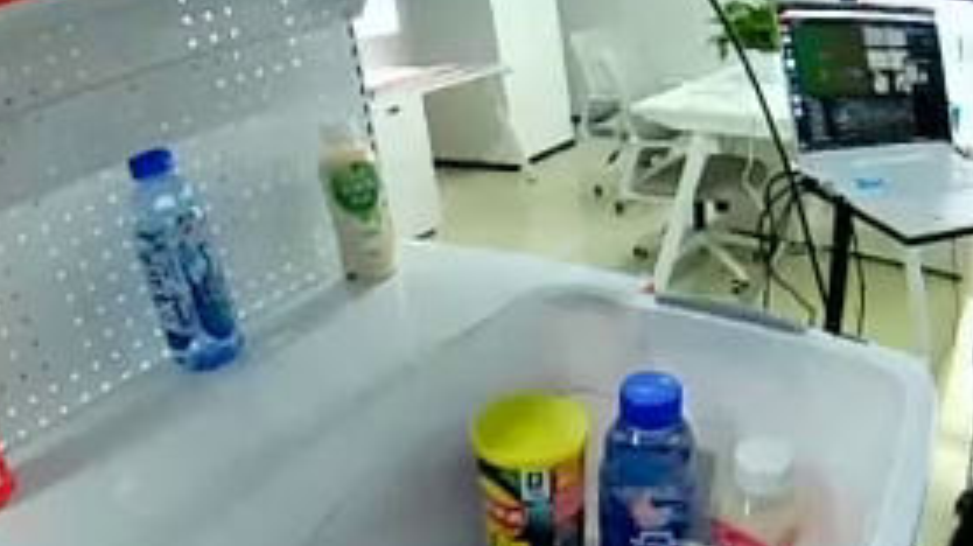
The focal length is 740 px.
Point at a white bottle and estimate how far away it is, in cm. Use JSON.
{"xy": [358, 208], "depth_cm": 75.1}
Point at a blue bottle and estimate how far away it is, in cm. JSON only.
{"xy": [645, 495], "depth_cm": 45.8}
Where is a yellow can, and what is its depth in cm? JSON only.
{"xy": [537, 533], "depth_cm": 43.8}
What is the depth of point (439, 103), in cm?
454.4
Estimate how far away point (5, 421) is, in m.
0.619
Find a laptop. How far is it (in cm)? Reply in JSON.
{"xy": [876, 99], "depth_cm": 86.7}
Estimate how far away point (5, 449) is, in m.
0.616
